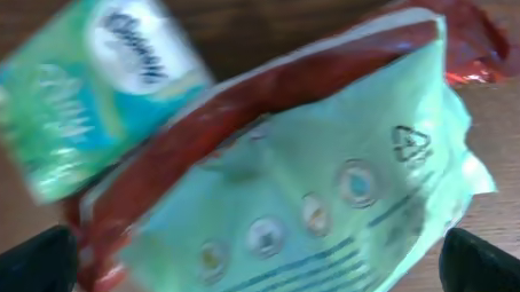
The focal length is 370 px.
(1) Along the direction of approach, how far does the green tissue pack located at (81, 78) lie ahead of the tips? Reply in plain English.
Solution: The fingertips would draw level with the green tissue pack located at (81, 78) after a forward move of 0.052 m.
(2) how far left-right is the red wrapper located at (226, 118) relative to the hand
Reply in plain English.
Solution: To be in line with the red wrapper located at (226, 118), the fingertips should slide 0.010 m left.
(3) Does the hand's line of travel pass the pale green pouch located at (339, 191) at a distance of 0.013 m or less? Return a boolean.
Solution: false
